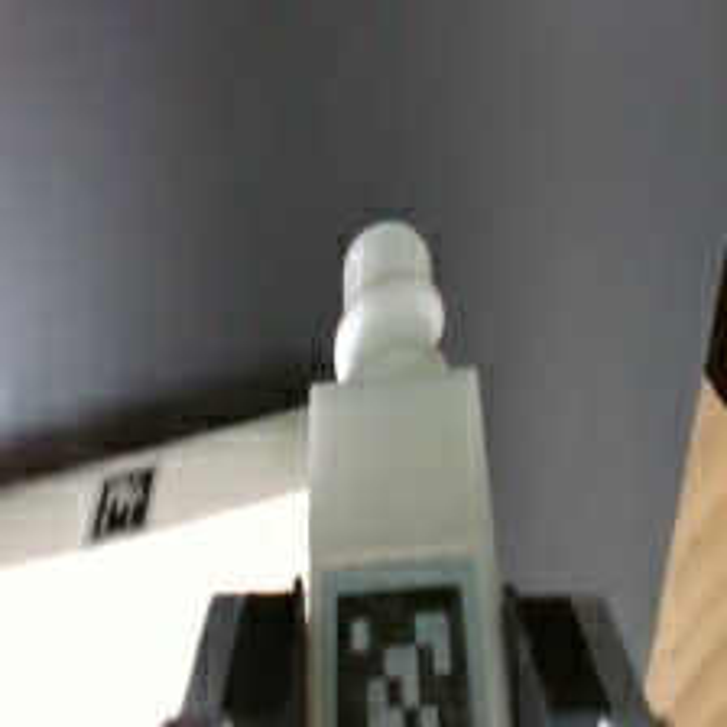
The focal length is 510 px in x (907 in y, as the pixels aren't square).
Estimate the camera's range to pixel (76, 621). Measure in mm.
approximately 228 mm

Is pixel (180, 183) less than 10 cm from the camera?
no

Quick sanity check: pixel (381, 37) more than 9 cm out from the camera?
yes

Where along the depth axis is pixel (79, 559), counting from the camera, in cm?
approximately 19.3 cm

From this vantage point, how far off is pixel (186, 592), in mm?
approximately 233 mm

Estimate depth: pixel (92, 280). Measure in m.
approximately 0.189 m

